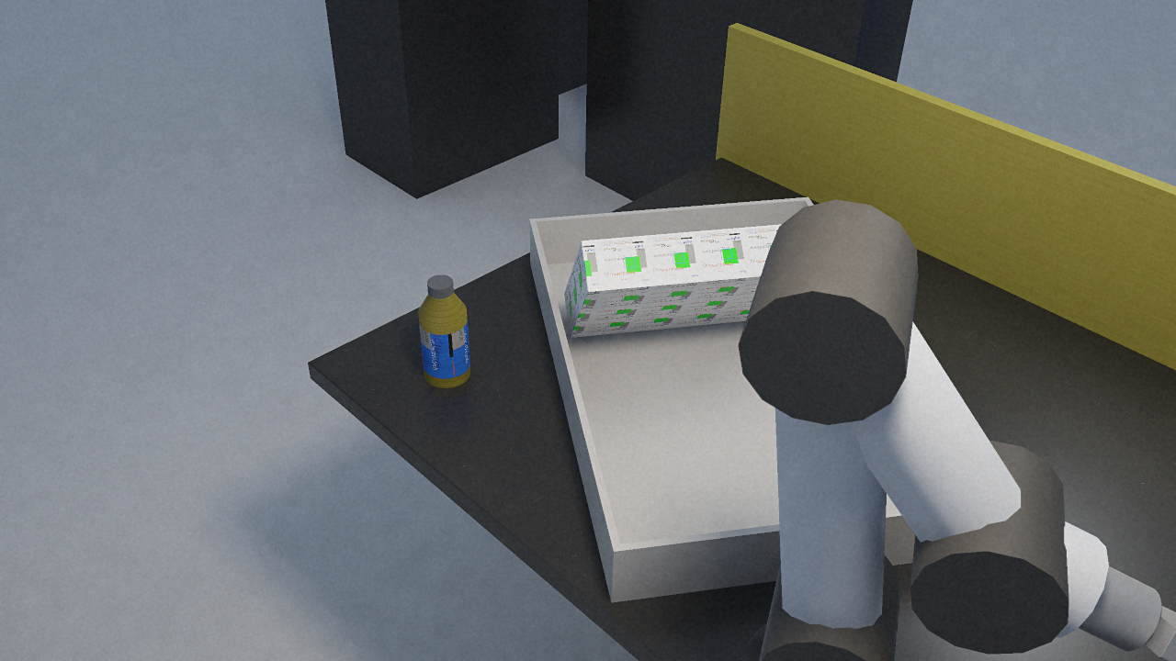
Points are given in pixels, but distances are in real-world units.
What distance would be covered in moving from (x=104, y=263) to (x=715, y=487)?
2.109 m

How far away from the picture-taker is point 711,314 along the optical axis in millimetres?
1380

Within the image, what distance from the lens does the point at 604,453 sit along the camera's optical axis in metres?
1.234

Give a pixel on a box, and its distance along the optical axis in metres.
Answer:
[665, 280], 1.226 metres

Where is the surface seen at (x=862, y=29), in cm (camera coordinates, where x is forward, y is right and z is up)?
(228.2, 57.4, 62.9)

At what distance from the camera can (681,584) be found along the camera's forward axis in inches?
42.26

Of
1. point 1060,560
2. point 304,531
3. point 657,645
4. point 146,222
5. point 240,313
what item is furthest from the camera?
point 146,222

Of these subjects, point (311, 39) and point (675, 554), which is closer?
point (675, 554)

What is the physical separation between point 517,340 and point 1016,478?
2.401 feet

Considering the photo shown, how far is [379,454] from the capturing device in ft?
7.330

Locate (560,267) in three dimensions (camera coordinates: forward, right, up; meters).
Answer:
(1.530, -0.038, 0.088)

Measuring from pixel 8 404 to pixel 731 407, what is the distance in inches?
69.08

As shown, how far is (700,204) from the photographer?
66.08 inches

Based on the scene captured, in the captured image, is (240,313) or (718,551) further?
(240,313)

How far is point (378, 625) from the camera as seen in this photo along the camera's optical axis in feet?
6.227

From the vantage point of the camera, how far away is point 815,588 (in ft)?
2.789

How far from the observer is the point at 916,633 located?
1048 mm

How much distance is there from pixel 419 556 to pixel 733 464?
3.176 ft
